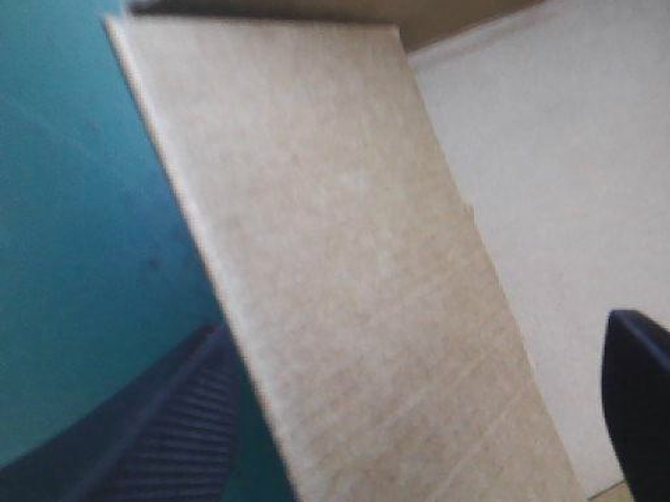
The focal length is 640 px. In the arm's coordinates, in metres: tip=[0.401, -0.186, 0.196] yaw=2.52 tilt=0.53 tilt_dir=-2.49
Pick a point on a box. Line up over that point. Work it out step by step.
Box: pixel (602, 67)
Going straight down, the gripper lands at: (366, 331)
Gap right in the image ≈ 0.091 m
Gap up in the image ≈ 0.095 m
Image right, in the arm's axes = (cos(yaw), sin(yaw)) = (cos(2.52), sin(2.52)) = (-0.813, 0.582)
Image up, in the arm's axes = (-sin(yaw), cos(yaw)) = (-0.582, -0.813)
Move = gap right × image right + gap up × image up = 0.091 × (-0.813, 0.582) + 0.095 × (-0.582, -0.813) = (-0.129, -0.024) m
Goal = tip + move = (0.401, -0.186) + (-0.129, -0.024) = (0.272, -0.210) m
Distance to move = √((-0.129)² + (-0.024)²) = 0.131 m
Already lined up (within 0.02 m)? 0.131 ≥ 0.02, so no
